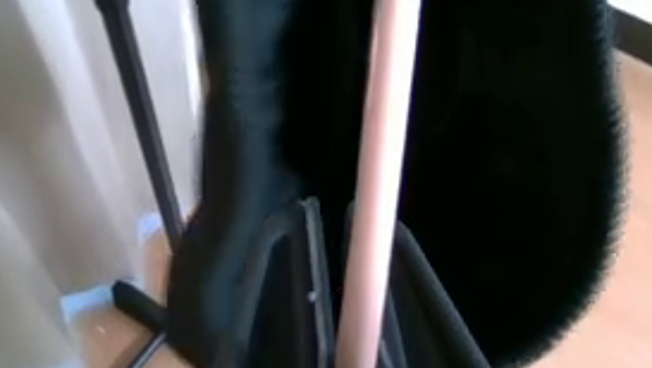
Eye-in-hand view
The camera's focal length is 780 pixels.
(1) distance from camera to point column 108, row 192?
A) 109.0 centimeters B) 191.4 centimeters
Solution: A) 109.0 centimeters
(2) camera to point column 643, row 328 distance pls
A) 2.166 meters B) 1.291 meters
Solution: B) 1.291 meters
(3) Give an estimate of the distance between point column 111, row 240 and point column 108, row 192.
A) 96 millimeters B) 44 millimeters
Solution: A) 96 millimeters
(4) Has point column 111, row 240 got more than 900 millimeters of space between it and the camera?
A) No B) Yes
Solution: B) Yes
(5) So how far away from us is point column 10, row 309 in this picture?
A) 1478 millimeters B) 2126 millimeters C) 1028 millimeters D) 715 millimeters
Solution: C) 1028 millimeters
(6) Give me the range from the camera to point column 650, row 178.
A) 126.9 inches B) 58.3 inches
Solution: B) 58.3 inches
